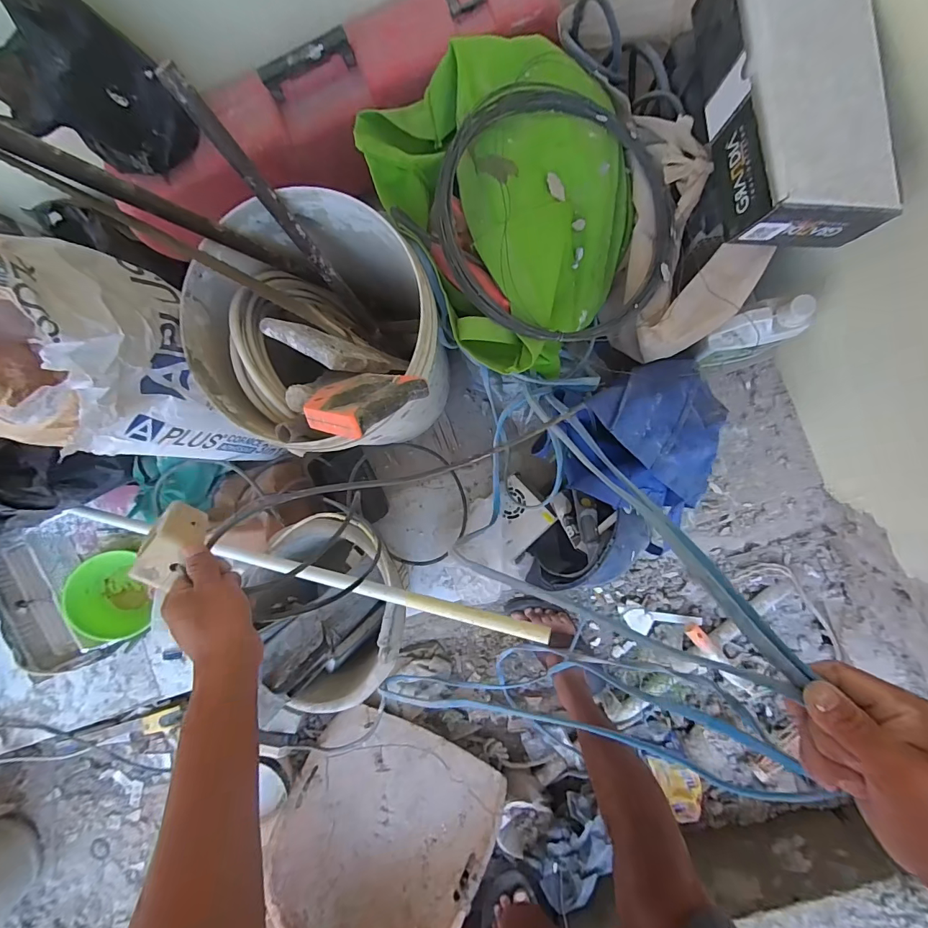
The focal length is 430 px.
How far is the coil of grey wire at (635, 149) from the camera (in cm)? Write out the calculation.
Opposite edges: (547, 86), (547, 341)
Physical size ≈ 33.6 cm
Size in the image = 341 - 86 = 255 px
Depth = focal length * physical size / size in the image = 430 * 33.6 / 255 = 56.7 cm
